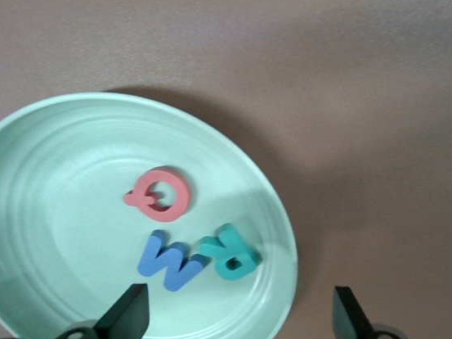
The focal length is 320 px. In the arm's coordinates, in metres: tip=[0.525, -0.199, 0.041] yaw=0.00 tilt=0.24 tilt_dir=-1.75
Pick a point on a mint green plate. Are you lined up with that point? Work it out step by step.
Mint green plate: at (74, 151)
Going straight down, the gripper lands at: (247, 263)
Gap right in the picture ≈ -0.099 m
Gap up in the picture ≈ 0.072 m
Picture right, in the arm's axes = (cos(yaw), sin(yaw)) = (cos(0.00), sin(0.00)) = (1.000, 0.000)
Picture up, in the arm's axes = (-sin(yaw), cos(yaw)) = (0.000, 1.000)
Move = gap right × picture right + gap up × picture up = -0.099 × (1.000, 0.000) + 0.072 × (0.000, 1.000) = (-0.099, 0.072) m
New position = tip + move = (0.525, -0.199) + (-0.099, 0.072) = (0.426, -0.127) m
Length of the move = √((-0.099)² + 0.072²) = 0.122 m
Lined up (within 0.02 m)? 0.122 ≥ 0.02, so no
